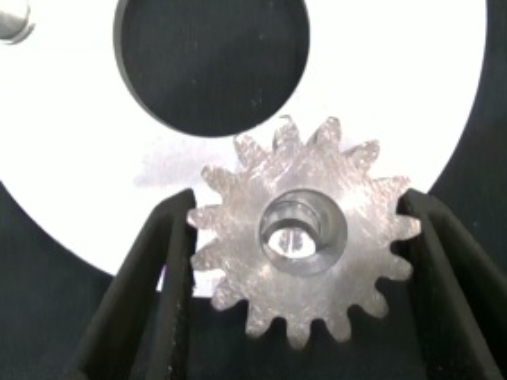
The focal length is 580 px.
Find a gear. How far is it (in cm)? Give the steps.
Location: (307, 224)
Edge pixels: (244, 171), (382, 316)
Span in the image = √((382 − 244)² + (316 − 171)²) = 200 px
True span ≈ 3.6 cm
Distance = focal length × true span ÷ span in the image = 580 × 3.6 ÷ 200 = 10.4 cm
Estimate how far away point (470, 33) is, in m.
0.144
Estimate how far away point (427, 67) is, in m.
0.146
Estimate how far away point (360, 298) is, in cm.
10.5
